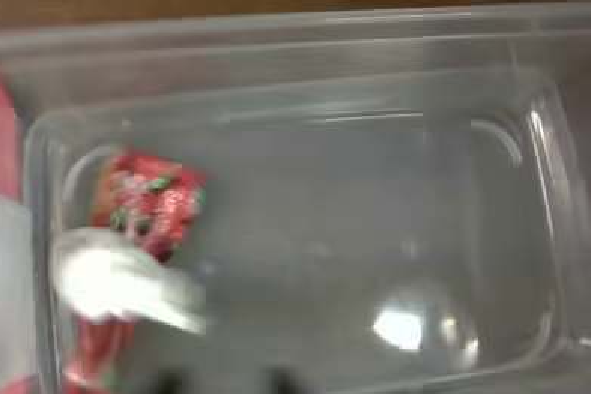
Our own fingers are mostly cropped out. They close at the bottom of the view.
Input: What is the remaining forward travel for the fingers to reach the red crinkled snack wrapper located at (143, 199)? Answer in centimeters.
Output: about 16.8 centimeters
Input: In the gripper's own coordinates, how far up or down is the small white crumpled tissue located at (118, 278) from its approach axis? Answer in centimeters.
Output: 5.8 centimeters down
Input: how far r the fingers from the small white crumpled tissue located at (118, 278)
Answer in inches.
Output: about 5.9 inches
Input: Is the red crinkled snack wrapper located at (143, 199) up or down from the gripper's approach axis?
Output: down
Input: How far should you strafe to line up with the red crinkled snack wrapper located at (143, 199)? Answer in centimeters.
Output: 4.5 centimeters left
